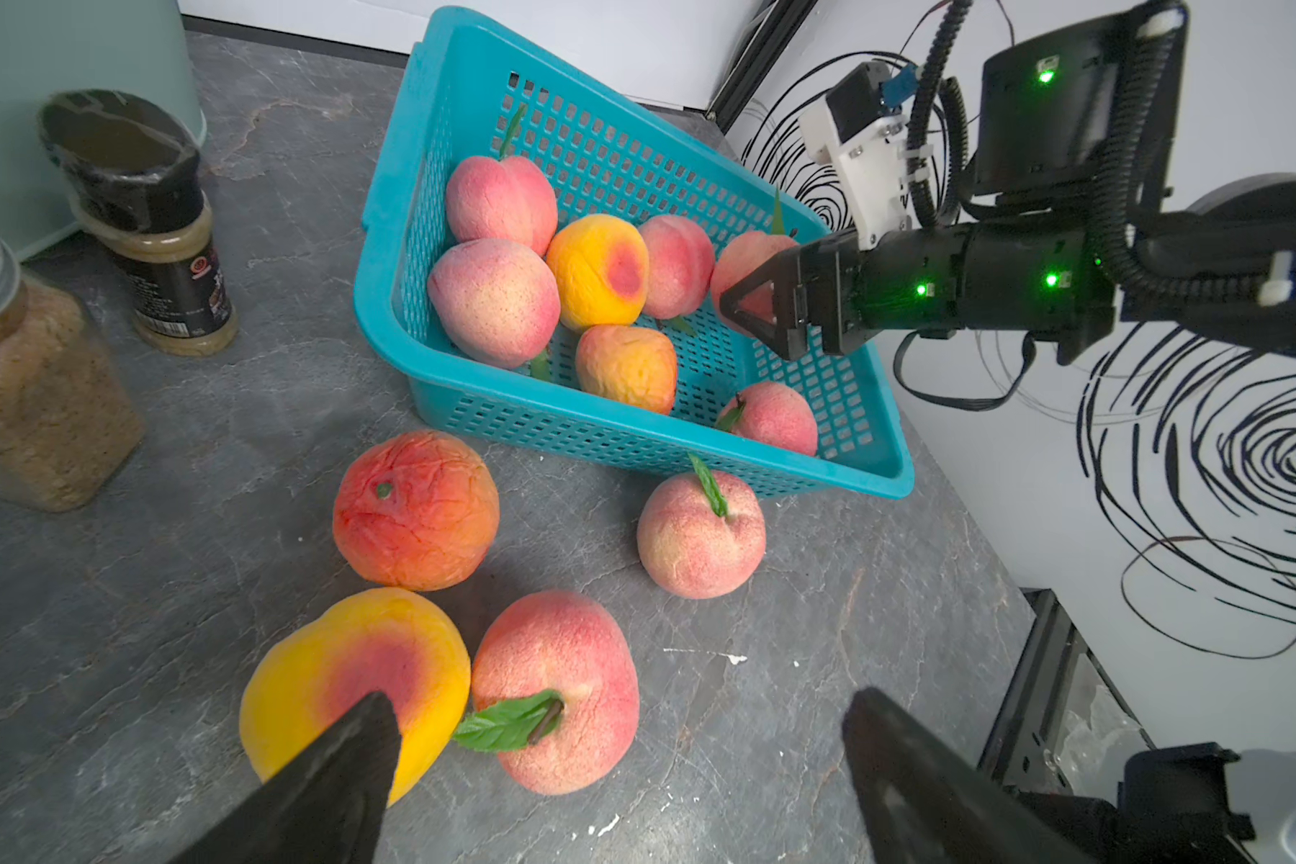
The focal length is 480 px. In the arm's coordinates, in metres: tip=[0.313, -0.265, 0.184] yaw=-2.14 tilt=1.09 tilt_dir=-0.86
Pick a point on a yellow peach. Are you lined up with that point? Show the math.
Yellow peach: pixel (353, 672)
Spot straight below the gripper: (460, 730)
Error right in the image ≈ -0.044 m
Error up in the image ≈ 0.016 m
Image right, in the arm's axes = (cos(yaw), sin(yaw)) = (cos(-2.14), sin(-2.14)) = (-0.539, -0.842)
Image up, in the arm's axes = (-sin(yaw), cos(yaw)) = (0.842, -0.539)
Move = error right × image right + error up × image up = -0.044 × (-0.539, -0.842) + 0.016 × (0.842, -0.539) = (0.037, 0.028) m
Goal = tip + move = (0.313, -0.265) + (0.037, 0.028) = (0.350, -0.237) m
Distance to move = √(0.037² + 0.028²) = 0.046 m
Lined up (within 0.02 m)? 0.046 ≥ 0.02, so no
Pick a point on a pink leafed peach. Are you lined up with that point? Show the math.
Pink leafed peach: pixel (557, 680)
Spot straight below the gripper: (460, 730)
Error right in the image ≈ 0.034 m
Error up in the image ≈ 0.018 m
Image right, in the arm's axes = (cos(yaw), sin(yaw)) = (cos(-2.14), sin(-2.14)) = (-0.539, -0.842)
Image up, in the arm's axes = (-sin(yaw), cos(yaw)) = (0.842, -0.539)
Move = error right × image right + error up × image up = 0.034 × (-0.539, -0.842) + 0.018 × (0.842, -0.539) = (-0.003, -0.038) m
Goal = tip + move = (0.313, -0.265) + (-0.003, -0.038) = (0.310, -0.303) m
Distance to move = √((-0.003)² + (-0.038)²) = 0.038 m
Lined up (within 0.02 m)? 0.038 ≥ 0.02, so no
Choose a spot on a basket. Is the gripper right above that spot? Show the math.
Basket: pixel (397, 226)
Spot straight below the gripper: (460, 730)
Error right in the image ≈ -0.071 m
Error up in the image ≈ 0.176 m
Image right, in the arm's axes = (cos(yaw), sin(yaw)) = (cos(-2.14), sin(-2.14)) = (-0.539, -0.842)
Image up, in the arm's axes = (-sin(yaw), cos(yaw)) = (0.842, -0.539)
Move = error right × image right + error up × image up = -0.071 × (-0.539, -0.842) + 0.176 × (0.842, -0.539) = (0.186, -0.035) m
Goal = tip + move = (0.313, -0.265) + (0.186, -0.035) = (0.499, -0.300) m
Distance to move = √(0.186² + (-0.035)²) = 0.189 m
Lined up (within 0.02 m)? 0.189 ≥ 0.02, so no
